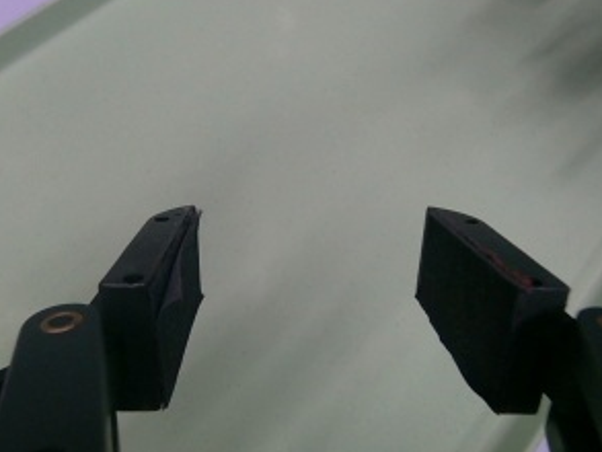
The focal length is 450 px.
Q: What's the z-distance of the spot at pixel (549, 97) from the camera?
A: 11.8 in
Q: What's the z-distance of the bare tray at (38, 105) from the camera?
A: 9.0 in
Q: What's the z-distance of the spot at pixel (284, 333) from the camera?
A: 8.7 in
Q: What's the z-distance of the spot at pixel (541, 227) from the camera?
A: 10.6 in
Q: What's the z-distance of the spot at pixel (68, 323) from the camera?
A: 2.6 in
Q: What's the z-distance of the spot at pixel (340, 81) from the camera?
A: 10.9 in
